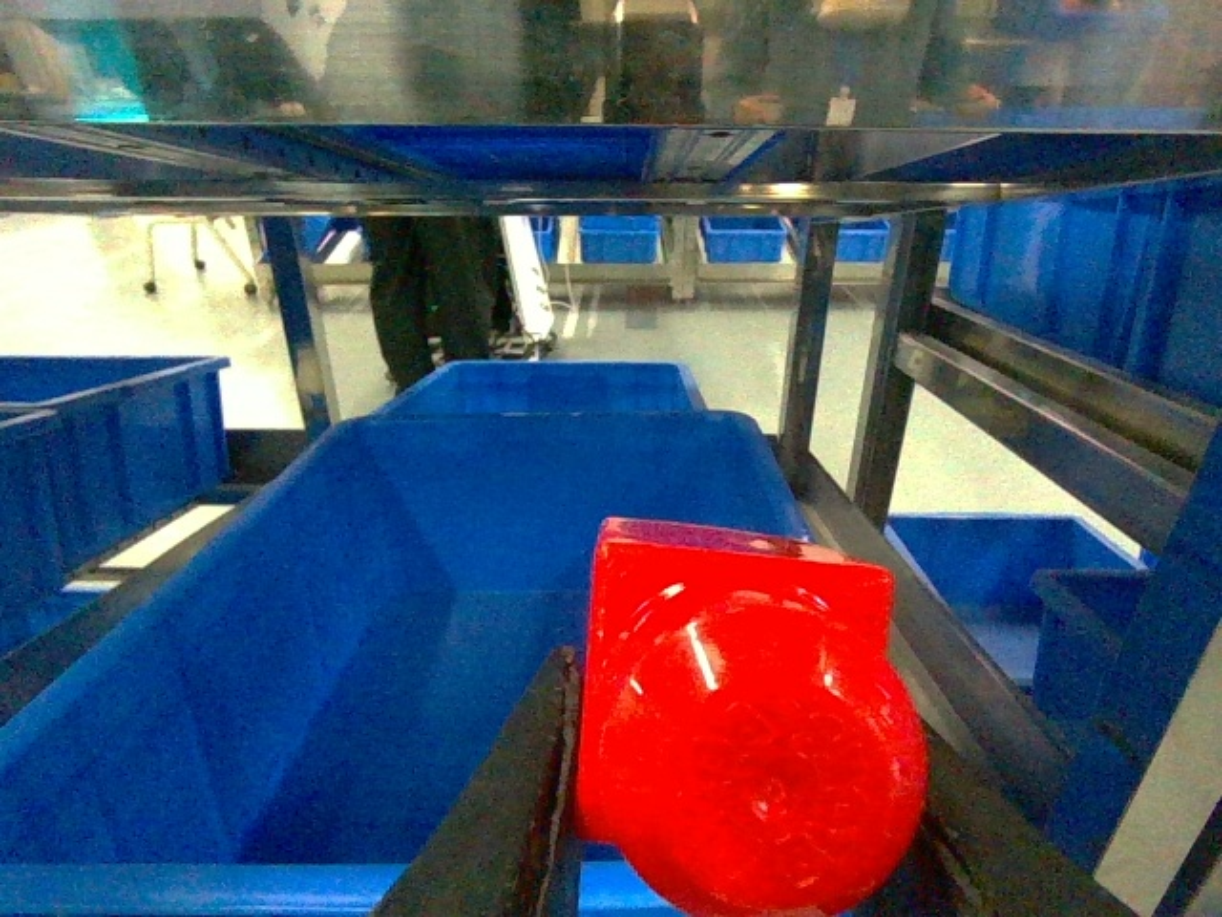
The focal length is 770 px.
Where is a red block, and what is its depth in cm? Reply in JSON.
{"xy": [736, 734], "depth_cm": 6.3}
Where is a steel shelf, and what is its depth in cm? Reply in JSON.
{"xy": [879, 365], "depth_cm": 100.7}
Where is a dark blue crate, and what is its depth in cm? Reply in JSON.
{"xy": [384, 612], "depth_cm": 64.0}
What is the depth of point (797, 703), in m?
0.065
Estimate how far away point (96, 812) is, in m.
0.304
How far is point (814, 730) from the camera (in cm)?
6.5
